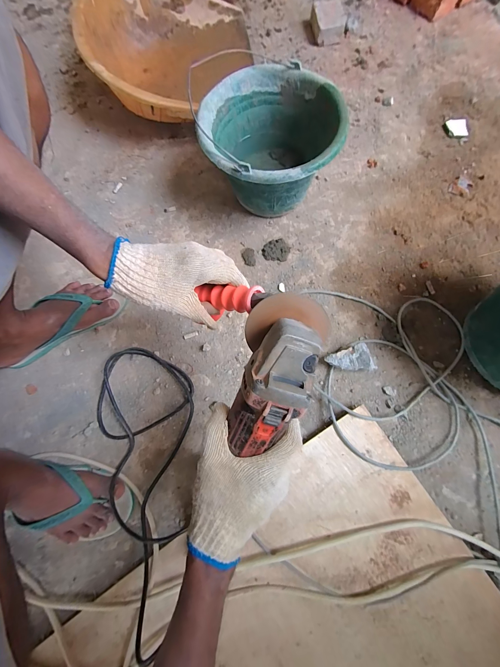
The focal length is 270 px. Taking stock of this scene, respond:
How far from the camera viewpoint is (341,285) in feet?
1.932

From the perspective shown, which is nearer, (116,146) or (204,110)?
(204,110)

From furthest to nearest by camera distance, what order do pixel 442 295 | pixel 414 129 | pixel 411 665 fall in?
1. pixel 414 129
2. pixel 442 295
3. pixel 411 665

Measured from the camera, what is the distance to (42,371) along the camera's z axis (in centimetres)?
54.3

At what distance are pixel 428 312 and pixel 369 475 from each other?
343 mm

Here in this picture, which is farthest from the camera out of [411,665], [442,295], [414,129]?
[414,129]

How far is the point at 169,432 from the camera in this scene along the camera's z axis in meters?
0.520

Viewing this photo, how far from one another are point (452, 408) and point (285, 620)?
45.3 centimetres

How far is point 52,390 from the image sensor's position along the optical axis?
53.3 cm

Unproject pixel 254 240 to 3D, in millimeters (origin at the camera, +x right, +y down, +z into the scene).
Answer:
(10, -211, 617)

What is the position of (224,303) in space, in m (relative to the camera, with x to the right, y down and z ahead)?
(-0.031, -0.037, 0.335)

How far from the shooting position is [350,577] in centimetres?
44.3

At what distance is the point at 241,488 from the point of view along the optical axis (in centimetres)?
27.0

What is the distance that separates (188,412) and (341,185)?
613 mm

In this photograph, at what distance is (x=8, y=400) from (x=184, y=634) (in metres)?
0.513

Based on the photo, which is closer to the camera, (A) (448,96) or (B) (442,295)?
(B) (442,295)

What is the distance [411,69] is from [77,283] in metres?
0.957

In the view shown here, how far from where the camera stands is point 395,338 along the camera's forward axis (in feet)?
1.785

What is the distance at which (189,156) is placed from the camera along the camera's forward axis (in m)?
0.666

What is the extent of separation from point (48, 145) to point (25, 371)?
553 mm

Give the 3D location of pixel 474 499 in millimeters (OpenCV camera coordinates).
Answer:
(389, 288, 474)

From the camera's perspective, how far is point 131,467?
50.2cm

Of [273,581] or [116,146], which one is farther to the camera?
[116,146]
